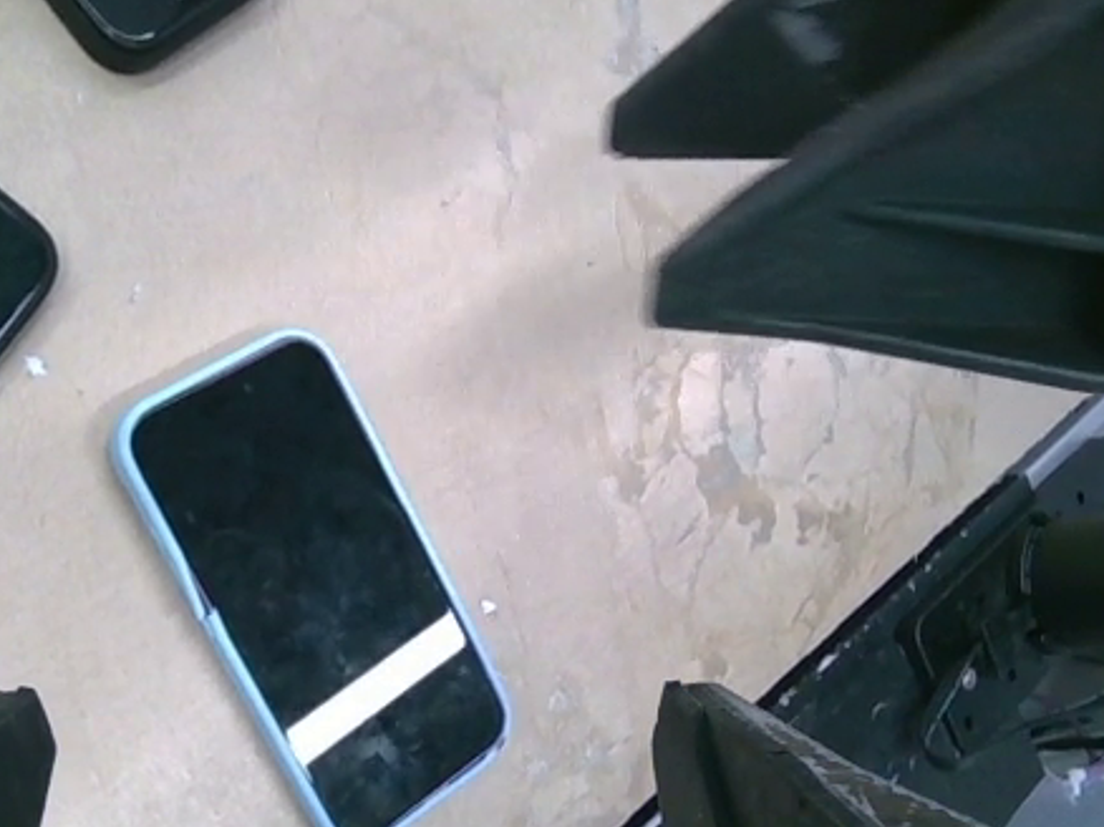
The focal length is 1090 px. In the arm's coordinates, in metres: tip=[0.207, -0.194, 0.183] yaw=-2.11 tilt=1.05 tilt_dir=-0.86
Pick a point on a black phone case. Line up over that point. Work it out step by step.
Black phone case: pixel (124, 54)
Going straight down, the gripper lands at: (75, 689)
Gap right in the image ≈ 0.002 m
Gap up in the image ≈ 0.181 m
Image right, in the arm's axes = (cos(yaw), sin(yaw)) = (cos(-2.11), sin(-2.11)) = (-0.513, -0.858)
Image up, in the arm's axes = (-sin(yaw), cos(yaw)) = (0.858, -0.513)
Move = gap right × image right + gap up × image up = 0.002 × (-0.513, -0.858) + 0.181 × (0.858, -0.513) = (0.154, -0.095) m
New position = tip + move = (0.207, -0.194) + (0.154, -0.095) = (0.361, -0.289) m
Distance to move = √(0.154² + (-0.095)²) = 0.181 m
Lined up before the move (within 0.02 m)? 0.181 ≥ 0.02, so no
